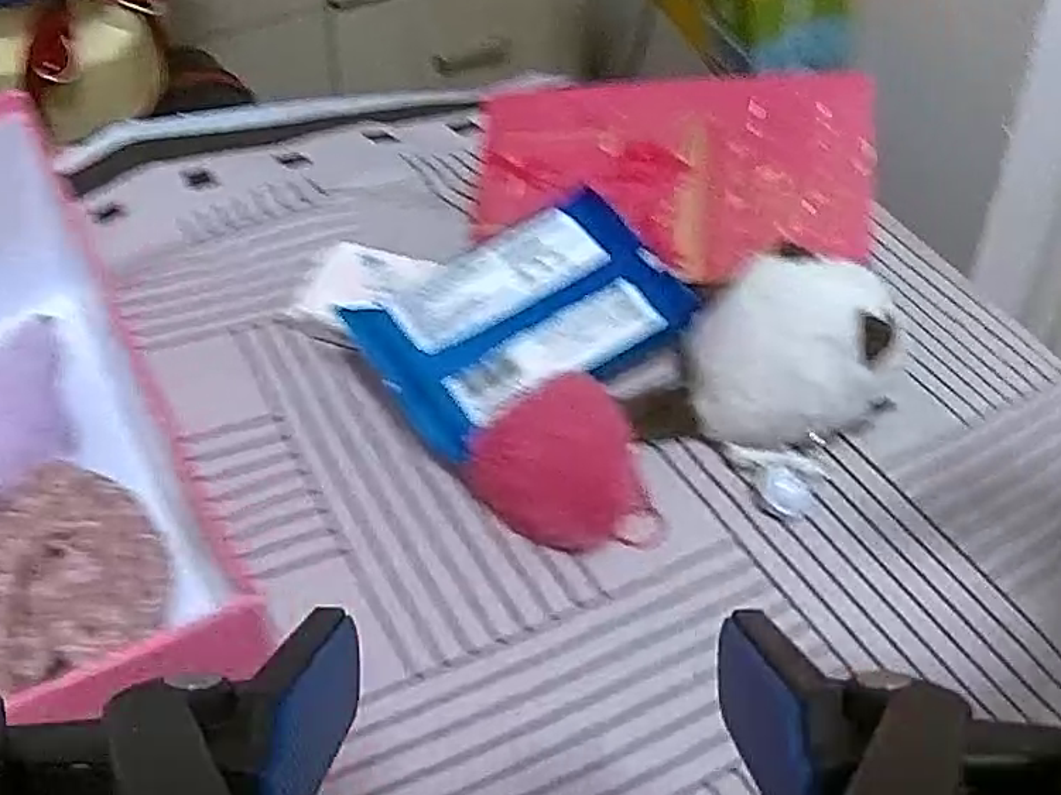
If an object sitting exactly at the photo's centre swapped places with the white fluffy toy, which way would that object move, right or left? right
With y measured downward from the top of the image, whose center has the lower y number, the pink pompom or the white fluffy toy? the white fluffy toy
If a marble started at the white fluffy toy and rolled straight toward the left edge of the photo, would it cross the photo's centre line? yes
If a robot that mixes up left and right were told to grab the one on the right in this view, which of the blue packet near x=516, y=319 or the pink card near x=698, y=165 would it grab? the blue packet
